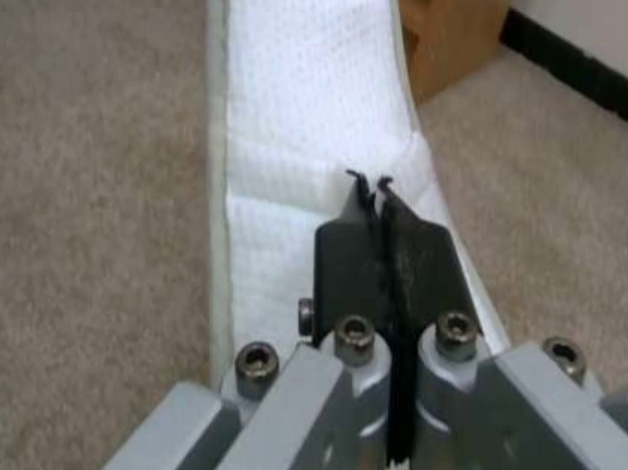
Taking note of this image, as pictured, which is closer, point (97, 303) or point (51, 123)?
point (97, 303)

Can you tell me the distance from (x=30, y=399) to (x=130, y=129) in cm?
18.0

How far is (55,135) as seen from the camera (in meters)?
0.318

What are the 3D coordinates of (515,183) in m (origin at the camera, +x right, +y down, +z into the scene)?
(0.202, -0.039, 0.475)

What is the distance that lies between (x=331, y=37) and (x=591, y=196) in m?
0.435

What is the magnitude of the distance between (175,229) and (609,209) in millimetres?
449

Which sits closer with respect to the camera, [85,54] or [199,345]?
[199,345]

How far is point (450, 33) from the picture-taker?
0.520 m

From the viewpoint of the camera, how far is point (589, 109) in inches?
27.56

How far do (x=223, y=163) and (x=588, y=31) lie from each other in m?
0.744

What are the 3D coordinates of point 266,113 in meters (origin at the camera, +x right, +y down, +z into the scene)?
(-0.016, -0.032, 0.168)

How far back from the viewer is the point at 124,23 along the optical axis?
44.9 cm

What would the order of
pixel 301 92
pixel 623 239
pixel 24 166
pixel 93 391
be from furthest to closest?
pixel 623 239
pixel 24 166
pixel 93 391
pixel 301 92

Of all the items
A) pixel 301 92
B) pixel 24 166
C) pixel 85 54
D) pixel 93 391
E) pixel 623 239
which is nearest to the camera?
pixel 301 92

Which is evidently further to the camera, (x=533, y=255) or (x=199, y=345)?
(x=533, y=255)

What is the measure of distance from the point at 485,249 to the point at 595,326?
0.091m

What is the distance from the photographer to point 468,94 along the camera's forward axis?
59.5cm

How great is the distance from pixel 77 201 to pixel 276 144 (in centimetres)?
17.6

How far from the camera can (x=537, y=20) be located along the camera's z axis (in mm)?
750

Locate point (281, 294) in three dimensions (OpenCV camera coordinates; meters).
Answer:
(-0.010, 0.013, 0.149)

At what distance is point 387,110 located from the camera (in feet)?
0.607

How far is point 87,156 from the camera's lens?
1.034 ft

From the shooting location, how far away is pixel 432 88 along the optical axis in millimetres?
542
